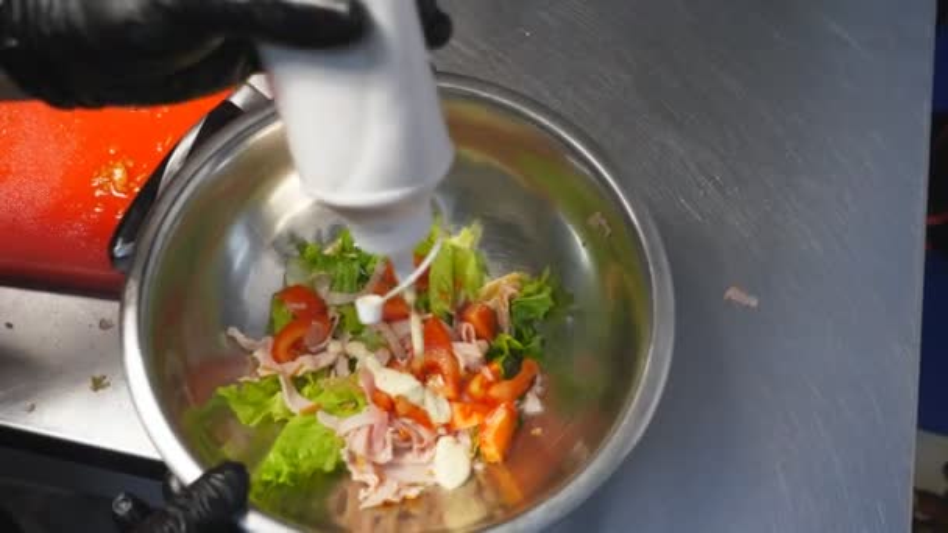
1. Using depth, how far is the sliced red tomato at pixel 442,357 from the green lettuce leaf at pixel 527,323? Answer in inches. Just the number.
1.9
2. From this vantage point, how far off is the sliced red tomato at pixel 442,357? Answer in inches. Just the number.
24.3
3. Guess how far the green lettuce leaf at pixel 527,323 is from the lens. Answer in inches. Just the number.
24.9
